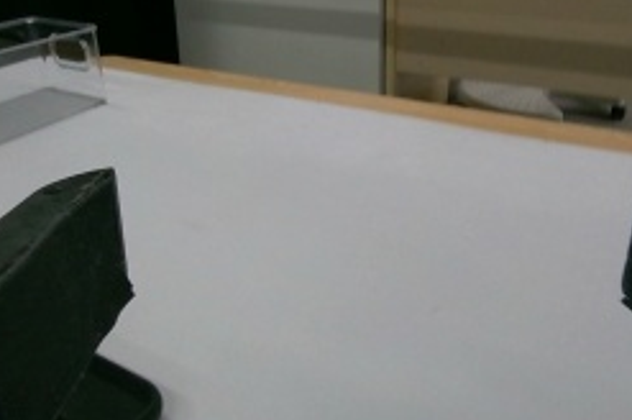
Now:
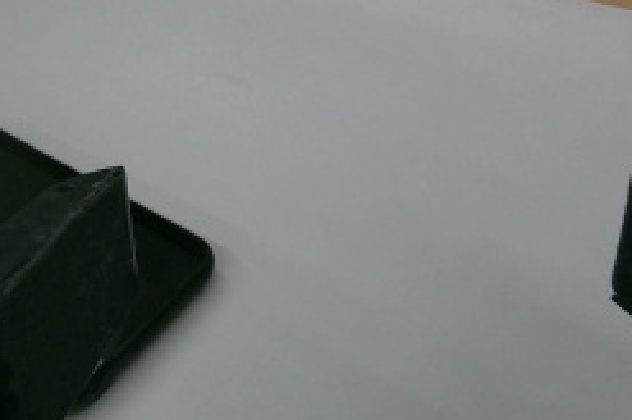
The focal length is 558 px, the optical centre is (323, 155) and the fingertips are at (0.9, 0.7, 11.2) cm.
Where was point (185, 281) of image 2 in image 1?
out of view
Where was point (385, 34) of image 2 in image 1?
[346, 178]
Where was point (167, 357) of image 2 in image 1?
out of view
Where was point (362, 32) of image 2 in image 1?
[324, 176]
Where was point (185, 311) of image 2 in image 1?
out of view
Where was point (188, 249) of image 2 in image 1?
[134, 394]
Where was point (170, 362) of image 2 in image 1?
out of view
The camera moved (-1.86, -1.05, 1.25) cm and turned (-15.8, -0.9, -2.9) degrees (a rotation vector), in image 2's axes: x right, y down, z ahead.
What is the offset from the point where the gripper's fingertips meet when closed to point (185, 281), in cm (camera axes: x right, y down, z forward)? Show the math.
Same point in image 1: out of view, so can't triangulate
Depth: about 20.7 cm
Right of the camera = (x - centre x) * depth / focal length = (185 - 323) * 20.7 / 558 = -5.1 cm
Down from the camera = (y - centre y) * depth / focal length = (281 - 155) * 20.7 / 558 = 4.7 cm
From the fingertips = (right, down, depth) - fingertips = (-5.1, 4.7, 20.7) - (0.9, 0.7, 11.2) = (-6.0, 4.0, 9.5) cm
Between the fingers? no
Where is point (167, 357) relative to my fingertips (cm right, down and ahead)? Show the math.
Same point in image 1: out of view, so can't triangulate
Depth: about 18.8 cm
Right of the camera = (x - centre x) * depth / focal length = (167 - 323) * 18.8 / 558 = -5.3 cm
Down from the camera = (y - centre y) * depth / focal length = (357 - 155) * 18.8 / 558 = 6.8 cm
From the fingertips = (right, down, depth) - fingertips = (-5.3, 6.8, 18.8) - (0.9, 0.7, 11.2) = (-6.2, 6.1, 7.6) cm
Between the fingers? no
